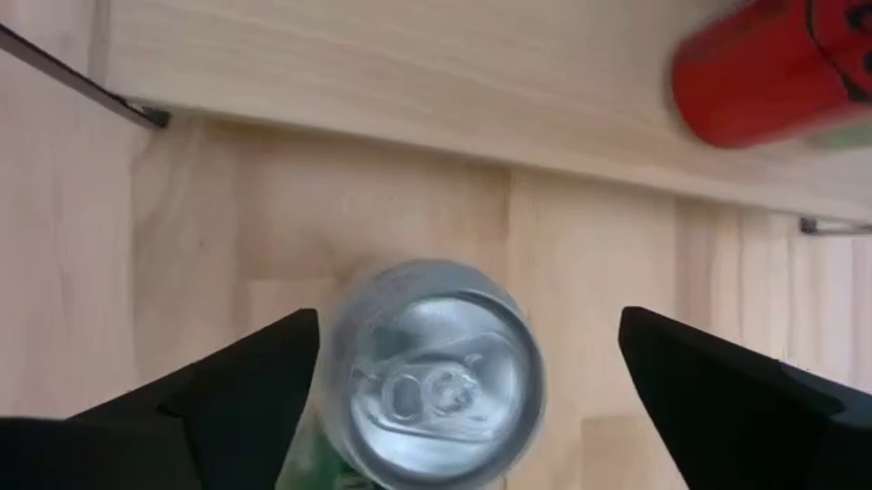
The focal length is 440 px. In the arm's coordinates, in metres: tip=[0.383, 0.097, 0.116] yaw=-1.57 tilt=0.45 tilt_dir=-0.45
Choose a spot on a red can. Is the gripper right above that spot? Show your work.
Red can: pixel (773, 70)
Spot straight below the gripper: (475, 322)
Error right in the image ~ 0.126 m
Error up in the image ~ 0.088 m
Image right, in the arm's axes = (cos(yaw), sin(yaw)) = (cos(-1.57), sin(-1.57)) = (0.001, -1.000)
Image up, in the arm's axes = (-sin(yaw), cos(yaw)) = (1.000, 0.001)
Move = error right * image right + error up * image up = 0.126 * (0.001, -1.000) + 0.088 * (1.000, 0.001) = (0.088, -0.126) m
Target = tip + move = (0.383, 0.097) + (0.088, -0.126) = (0.471, -0.029) m
Length of the move = sqrt(0.088**2 + (-0.126)**2) = 0.154 m
Lined up (within 0.02 m)? 0.154 >= 0.02, so no
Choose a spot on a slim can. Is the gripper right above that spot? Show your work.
Slim can: pixel (431, 374)
Spot straight below the gripper: (475, 322)
Error right in the image ~ -0.012 m
Error up in the image ~ -0.012 m
Image right, in the arm's axes = (cos(yaw), sin(yaw)) = (cos(-1.57), sin(-1.57)) = (0.001, -1.000)
Image up, in the arm's axes = (-sin(yaw), cos(yaw)) = (1.000, 0.001)
Move = error right * image right + error up * image up = -0.012 * (0.001, -1.000) + (-0.012) * (1.000, 0.001) = (-0.012, 0.012) m
Target = tip + move = (0.383, 0.097) + (-0.012, 0.012) = (0.371, 0.109) m
Length of the move = sqrt((-0.012)**2 + 0.012**2) = 0.017 m
Lined up (within 0.02 m)? 0.017 < 0.02, so yes
